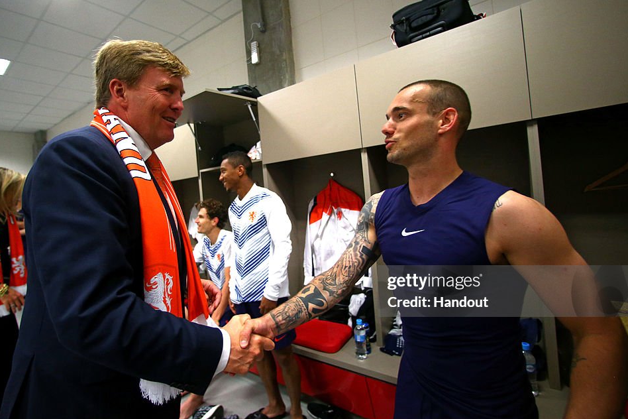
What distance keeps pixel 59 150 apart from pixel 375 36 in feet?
7.70

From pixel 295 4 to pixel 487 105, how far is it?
2109 mm

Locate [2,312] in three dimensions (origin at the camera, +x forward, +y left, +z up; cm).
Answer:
(191, 203, -68)

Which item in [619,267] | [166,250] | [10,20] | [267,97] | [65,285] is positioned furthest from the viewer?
[10,20]

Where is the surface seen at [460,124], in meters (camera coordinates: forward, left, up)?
(1.11, -0.54, 0.31)

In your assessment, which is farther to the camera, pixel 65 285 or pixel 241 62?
pixel 241 62

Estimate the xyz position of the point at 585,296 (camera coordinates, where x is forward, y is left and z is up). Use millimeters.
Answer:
(782, -715, -230)

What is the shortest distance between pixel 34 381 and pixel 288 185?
2.14m

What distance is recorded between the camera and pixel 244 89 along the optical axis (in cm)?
251

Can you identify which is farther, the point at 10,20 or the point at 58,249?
the point at 10,20

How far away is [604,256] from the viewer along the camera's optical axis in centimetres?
164

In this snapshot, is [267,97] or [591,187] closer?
[591,187]

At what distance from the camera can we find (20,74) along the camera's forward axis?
12.9 feet

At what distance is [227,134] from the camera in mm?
3163

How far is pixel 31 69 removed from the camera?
3870 millimetres

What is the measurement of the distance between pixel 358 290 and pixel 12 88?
5692mm

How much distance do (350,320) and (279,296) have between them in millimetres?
687

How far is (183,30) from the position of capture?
3.35 m

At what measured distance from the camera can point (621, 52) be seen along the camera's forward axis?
127 cm

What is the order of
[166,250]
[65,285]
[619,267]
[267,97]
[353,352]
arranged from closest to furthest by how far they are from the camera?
[65,285], [166,250], [619,267], [353,352], [267,97]

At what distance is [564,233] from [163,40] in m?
4.15

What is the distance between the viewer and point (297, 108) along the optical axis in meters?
2.22

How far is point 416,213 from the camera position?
3.35ft
